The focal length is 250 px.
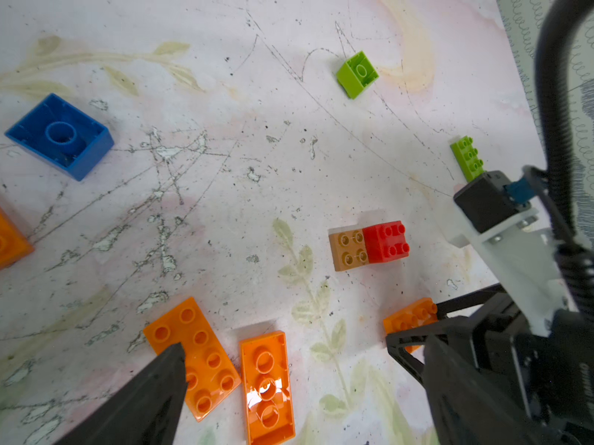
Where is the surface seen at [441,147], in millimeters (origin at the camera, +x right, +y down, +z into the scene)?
(193, -94, 325)

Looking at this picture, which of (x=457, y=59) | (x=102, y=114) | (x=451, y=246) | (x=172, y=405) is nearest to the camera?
(x=172, y=405)

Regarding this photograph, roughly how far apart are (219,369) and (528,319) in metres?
0.191

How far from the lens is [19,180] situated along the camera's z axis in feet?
0.491

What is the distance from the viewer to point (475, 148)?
14.17 inches

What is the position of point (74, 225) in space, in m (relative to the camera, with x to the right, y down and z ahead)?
(-0.135, 0.001, 0.156)

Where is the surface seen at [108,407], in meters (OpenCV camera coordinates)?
(-0.049, 0.046, 0.069)

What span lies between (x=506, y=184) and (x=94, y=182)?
10.49 inches

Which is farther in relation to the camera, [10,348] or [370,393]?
[370,393]

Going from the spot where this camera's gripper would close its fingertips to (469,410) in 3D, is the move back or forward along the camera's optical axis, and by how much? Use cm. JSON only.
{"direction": "back", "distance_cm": 2.5}

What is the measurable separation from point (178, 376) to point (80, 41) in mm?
216

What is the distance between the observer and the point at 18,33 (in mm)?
162

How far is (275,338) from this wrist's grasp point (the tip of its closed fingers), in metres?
0.094

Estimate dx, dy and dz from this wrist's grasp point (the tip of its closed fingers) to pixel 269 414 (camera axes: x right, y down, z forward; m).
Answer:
(-0.022, 0.072, 0.075)

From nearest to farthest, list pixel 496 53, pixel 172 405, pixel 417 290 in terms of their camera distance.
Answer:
1. pixel 172 405
2. pixel 417 290
3. pixel 496 53

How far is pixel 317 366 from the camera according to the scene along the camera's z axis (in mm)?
203

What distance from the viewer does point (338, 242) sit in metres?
0.221

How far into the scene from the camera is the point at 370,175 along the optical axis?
0.865ft

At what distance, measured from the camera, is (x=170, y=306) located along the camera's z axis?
17.0 centimetres

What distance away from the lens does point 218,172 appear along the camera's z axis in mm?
198

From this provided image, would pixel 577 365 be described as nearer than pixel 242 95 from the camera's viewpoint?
Yes

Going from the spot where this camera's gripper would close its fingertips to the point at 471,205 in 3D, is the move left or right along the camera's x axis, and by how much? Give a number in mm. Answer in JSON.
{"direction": "right", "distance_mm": 111}

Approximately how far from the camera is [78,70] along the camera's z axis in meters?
0.171

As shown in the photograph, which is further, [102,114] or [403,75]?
[403,75]

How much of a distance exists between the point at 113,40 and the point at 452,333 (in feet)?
0.977

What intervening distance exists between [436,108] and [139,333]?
0.403 m

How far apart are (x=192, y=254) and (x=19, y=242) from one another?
0.086 metres
